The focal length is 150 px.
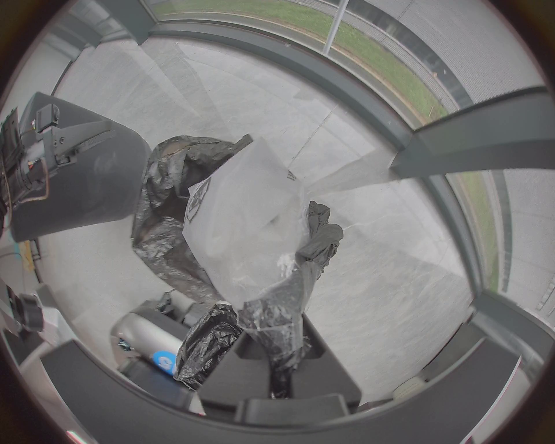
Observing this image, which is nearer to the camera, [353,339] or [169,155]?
[169,155]

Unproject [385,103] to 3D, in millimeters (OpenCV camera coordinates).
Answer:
(348, -384, 331)

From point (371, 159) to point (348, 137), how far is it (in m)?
0.10

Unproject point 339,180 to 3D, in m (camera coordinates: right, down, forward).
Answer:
(0.185, -0.126, 0.418)

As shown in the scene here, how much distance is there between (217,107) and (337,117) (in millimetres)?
381

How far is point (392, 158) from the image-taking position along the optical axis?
405 millimetres

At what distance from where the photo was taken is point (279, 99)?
0.38 m

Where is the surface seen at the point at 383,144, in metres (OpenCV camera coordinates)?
(0.355, -0.264, 0.399)

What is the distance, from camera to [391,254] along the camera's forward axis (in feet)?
1.50

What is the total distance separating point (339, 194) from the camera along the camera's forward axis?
425 mm

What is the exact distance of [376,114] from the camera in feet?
1.13

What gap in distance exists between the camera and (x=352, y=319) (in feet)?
1.62

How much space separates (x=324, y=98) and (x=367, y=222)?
0.43 m

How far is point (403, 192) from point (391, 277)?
0.32 metres

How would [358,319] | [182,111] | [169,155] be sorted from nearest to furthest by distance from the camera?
1. [169,155]
2. [182,111]
3. [358,319]

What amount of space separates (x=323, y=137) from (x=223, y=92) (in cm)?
35.7

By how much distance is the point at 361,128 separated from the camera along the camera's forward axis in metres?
0.39

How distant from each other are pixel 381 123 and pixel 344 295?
58.6 cm

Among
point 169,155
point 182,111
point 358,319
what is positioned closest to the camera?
point 169,155

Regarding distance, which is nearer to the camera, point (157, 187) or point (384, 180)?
point (157, 187)

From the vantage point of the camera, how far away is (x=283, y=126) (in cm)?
39.5

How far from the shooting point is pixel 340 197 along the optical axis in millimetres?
427

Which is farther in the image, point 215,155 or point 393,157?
point 393,157
